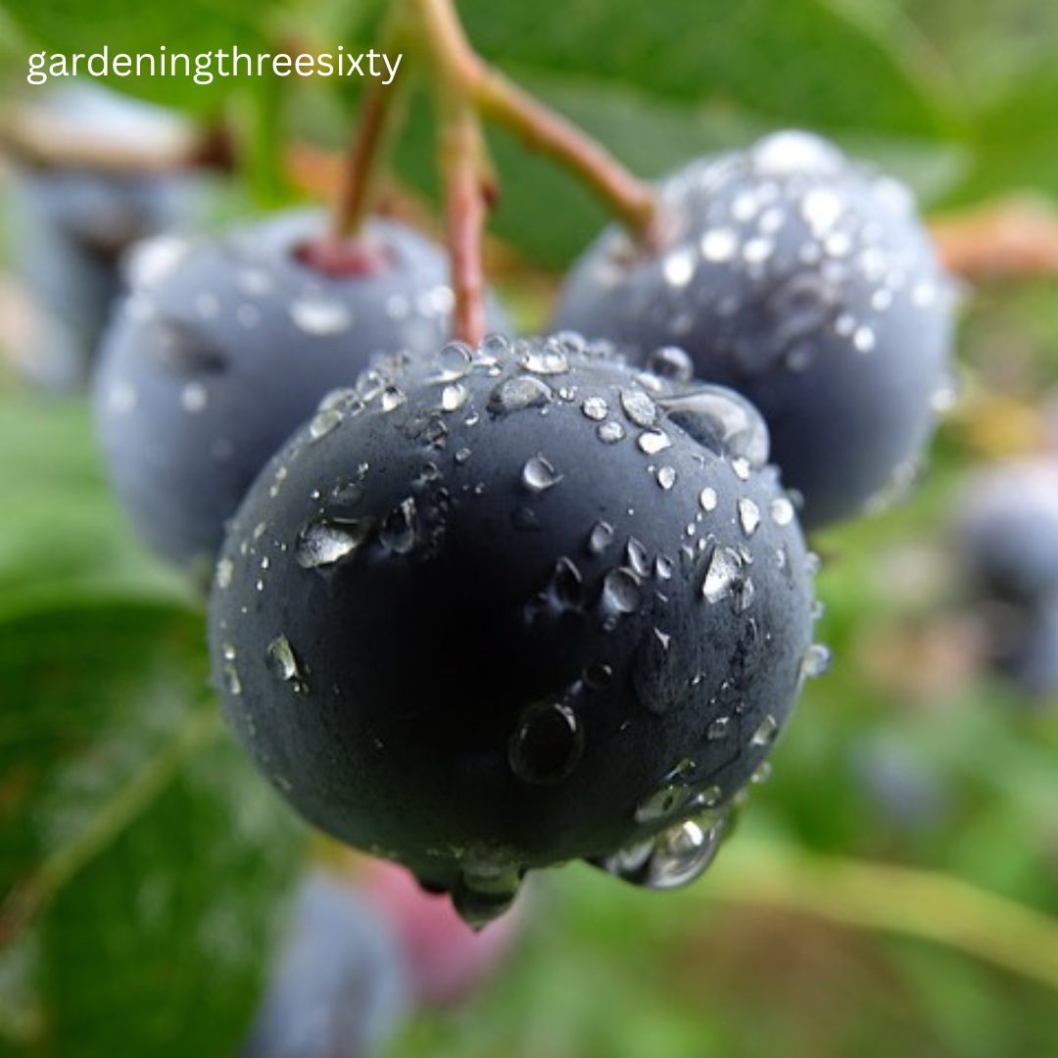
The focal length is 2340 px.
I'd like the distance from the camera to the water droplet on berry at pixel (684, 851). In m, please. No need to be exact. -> 0.06 metres
